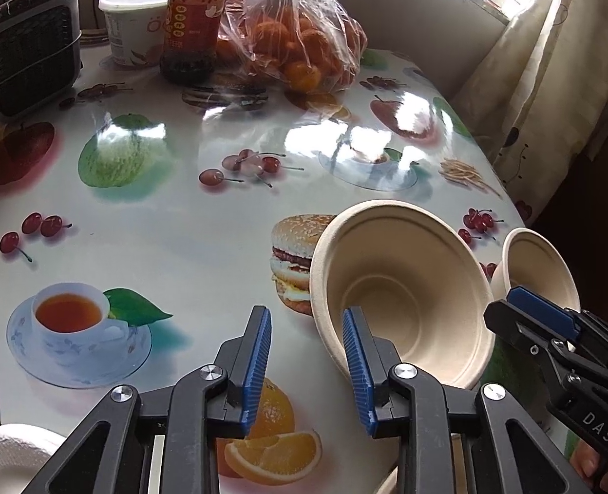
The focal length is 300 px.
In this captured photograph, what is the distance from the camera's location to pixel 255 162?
0.788ft

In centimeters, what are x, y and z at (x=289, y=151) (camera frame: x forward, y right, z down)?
(25.9, -1.3, -8.6)

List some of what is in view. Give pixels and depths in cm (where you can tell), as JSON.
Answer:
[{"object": "red-lidded jar", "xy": [194, 19], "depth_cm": 20.9}, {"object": "white tub", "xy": [136, 24], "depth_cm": 21.6}, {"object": "small grey heater", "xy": [28, 48]}]

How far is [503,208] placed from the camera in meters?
0.311

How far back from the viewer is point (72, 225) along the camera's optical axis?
0.166 m

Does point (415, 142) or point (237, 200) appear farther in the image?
point (415, 142)

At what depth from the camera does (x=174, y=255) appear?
0.182 m

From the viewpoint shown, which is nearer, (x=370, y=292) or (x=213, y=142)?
(x=370, y=292)

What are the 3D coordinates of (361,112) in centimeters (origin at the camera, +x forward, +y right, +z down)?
(33.1, 6.9, -16.1)

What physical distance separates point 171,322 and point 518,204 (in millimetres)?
590

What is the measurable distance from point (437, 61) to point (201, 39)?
544 mm

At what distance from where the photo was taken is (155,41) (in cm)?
24.6

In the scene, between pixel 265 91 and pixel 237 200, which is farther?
pixel 265 91

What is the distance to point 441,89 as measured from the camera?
598 mm

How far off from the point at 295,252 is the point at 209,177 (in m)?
0.089

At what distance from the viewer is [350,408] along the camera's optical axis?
165mm

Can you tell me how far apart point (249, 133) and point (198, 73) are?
105mm

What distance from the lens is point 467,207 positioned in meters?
0.296
